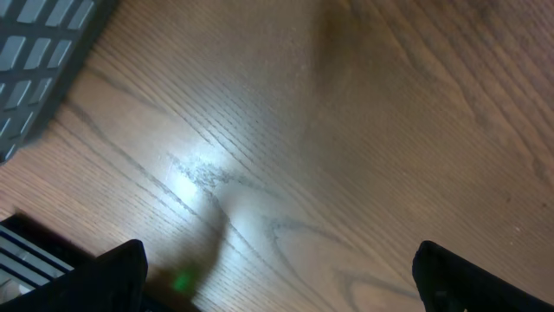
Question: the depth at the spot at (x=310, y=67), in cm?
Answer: I'd estimate 26.7 cm.

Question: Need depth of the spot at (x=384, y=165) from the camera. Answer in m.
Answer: It's 0.292 m away.

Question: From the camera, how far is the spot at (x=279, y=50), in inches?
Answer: Estimated at 10.4 in.

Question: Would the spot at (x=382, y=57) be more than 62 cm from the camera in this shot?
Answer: No

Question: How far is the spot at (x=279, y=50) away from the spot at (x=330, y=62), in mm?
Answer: Approximately 50 mm.

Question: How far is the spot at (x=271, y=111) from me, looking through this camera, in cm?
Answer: It's 27.9 cm away.

